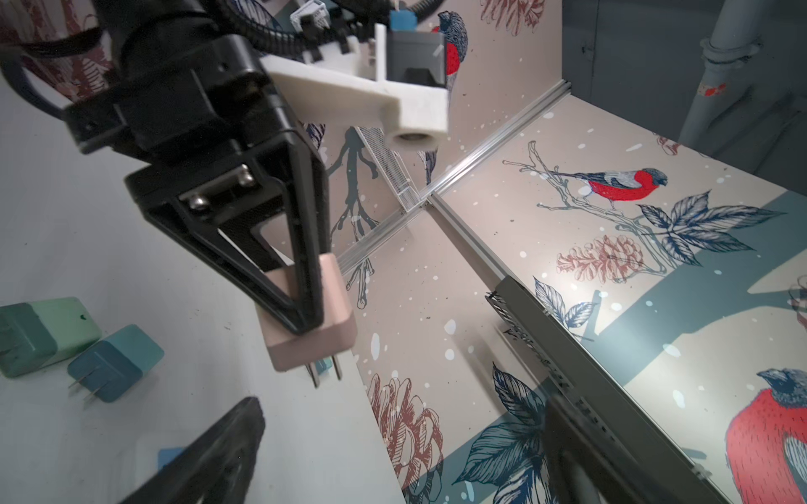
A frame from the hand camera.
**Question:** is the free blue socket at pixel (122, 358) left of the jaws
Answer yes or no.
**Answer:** yes

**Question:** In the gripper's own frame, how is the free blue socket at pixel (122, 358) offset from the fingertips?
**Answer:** left 22.6 cm; down 9.1 cm; forward 10.8 cm

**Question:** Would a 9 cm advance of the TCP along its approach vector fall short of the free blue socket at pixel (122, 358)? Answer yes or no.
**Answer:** yes

